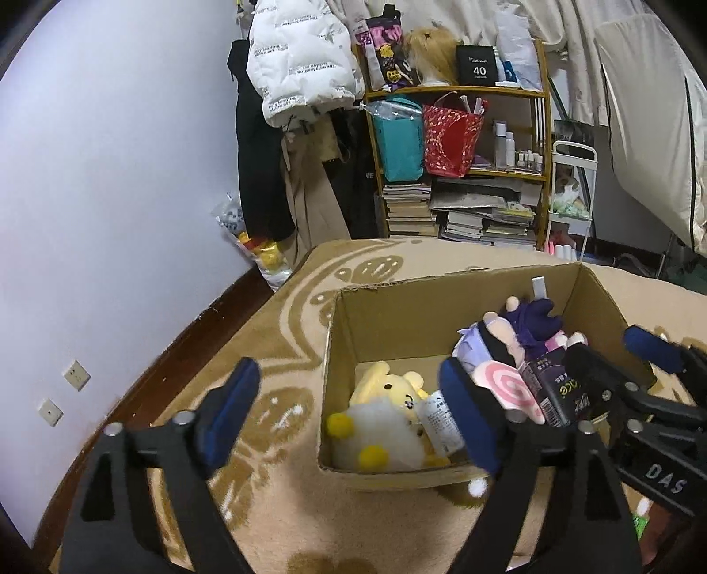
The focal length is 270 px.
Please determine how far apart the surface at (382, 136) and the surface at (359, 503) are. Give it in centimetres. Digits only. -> 101.0
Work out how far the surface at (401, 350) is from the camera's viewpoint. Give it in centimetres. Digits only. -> 27.3
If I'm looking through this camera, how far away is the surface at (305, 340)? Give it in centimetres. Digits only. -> 36.4
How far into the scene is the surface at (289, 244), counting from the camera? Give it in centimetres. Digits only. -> 109.7
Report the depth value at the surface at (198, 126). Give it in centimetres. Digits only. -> 83.5
